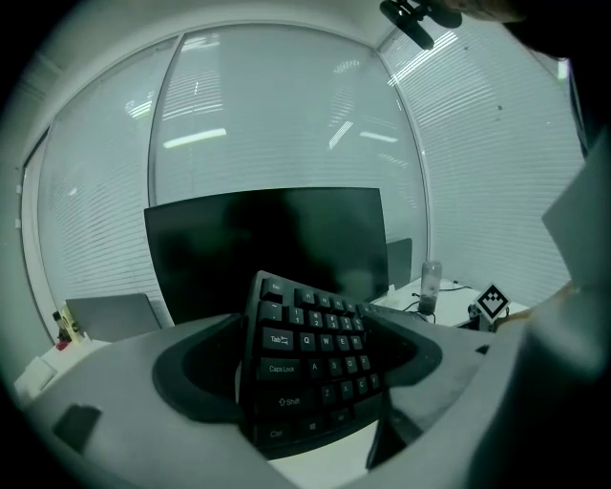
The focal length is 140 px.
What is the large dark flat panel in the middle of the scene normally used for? It looks like a monitor, which is used for displaying images and text from a computer.
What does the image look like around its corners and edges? It is a wide fisheye view with strong curved distortion and dark corners.
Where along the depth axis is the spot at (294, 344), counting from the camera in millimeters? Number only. 84
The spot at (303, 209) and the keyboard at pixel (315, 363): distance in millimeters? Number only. 271
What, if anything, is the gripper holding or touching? The gripper is holding a black computer keyboard between its fingers.
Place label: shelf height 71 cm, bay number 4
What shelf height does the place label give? 71 cm
